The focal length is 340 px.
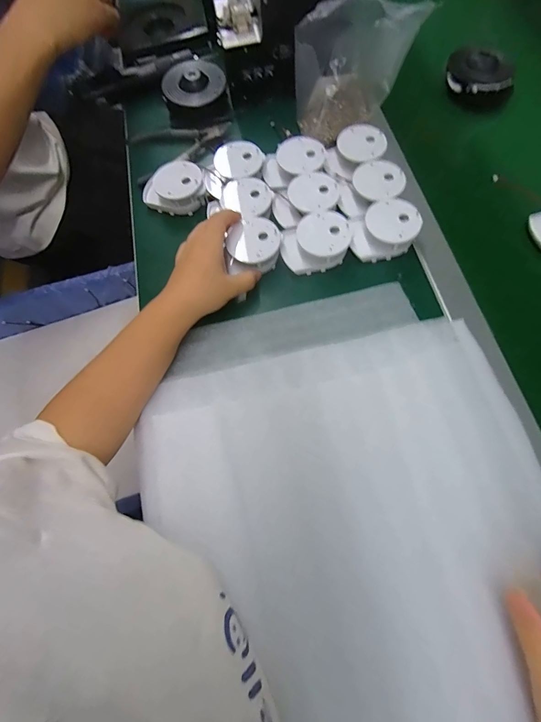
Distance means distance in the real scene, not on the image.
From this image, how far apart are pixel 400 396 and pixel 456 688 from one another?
0.738 ft

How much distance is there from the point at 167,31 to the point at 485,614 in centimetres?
92.8

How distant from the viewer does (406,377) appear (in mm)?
347

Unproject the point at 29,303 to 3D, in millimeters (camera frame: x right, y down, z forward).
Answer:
(-442, -105, 632)

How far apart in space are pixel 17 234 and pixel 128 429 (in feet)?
1.839

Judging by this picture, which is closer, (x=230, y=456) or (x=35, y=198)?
(x=230, y=456)

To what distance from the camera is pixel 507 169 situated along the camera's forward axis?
2.059 feet

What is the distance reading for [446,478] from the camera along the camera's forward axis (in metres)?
0.311

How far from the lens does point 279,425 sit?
32.9 cm

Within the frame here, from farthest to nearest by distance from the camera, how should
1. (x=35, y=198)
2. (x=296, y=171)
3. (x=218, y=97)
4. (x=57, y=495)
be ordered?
(x=35, y=198) → (x=218, y=97) → (x=296, y=171) → (x=57, y=495)

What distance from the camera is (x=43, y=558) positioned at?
0.206 m

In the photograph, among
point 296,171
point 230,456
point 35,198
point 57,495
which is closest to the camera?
point 57,495

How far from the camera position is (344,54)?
1.421 feet

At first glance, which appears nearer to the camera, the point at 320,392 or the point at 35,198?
the point at 320,392

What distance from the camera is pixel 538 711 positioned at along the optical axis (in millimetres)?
240

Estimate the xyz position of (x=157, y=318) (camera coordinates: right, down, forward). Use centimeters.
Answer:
(-11.6, -4.4, 35.5)

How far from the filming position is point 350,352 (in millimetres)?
362

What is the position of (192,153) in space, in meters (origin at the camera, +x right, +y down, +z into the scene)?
(-0.114, -0.304, 0.504)

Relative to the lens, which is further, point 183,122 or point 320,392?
point 183,122

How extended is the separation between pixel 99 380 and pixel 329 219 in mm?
312

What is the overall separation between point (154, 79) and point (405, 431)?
25.38 inches

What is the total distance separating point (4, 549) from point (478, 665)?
33.9 centimetres

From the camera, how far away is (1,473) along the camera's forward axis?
0.806 feet
